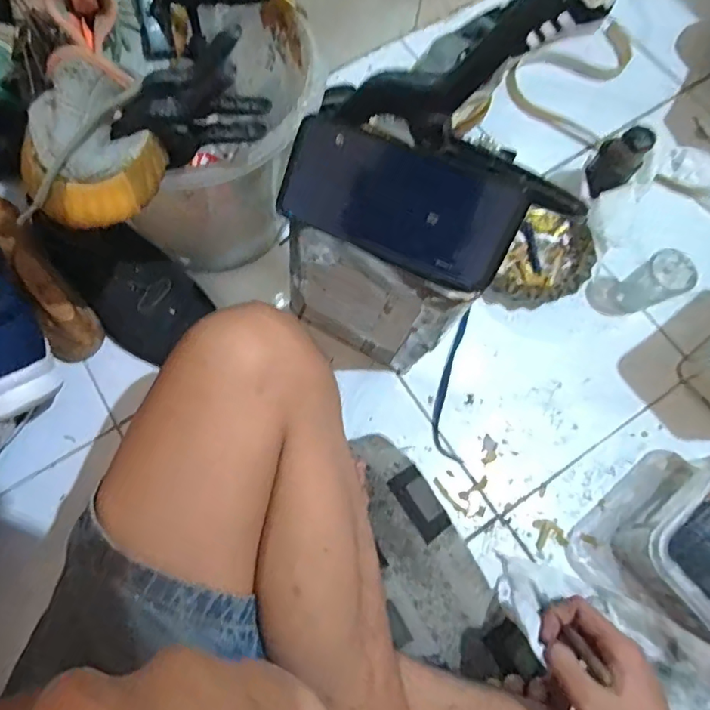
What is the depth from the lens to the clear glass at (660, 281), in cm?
59.9
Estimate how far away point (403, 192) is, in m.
0.370
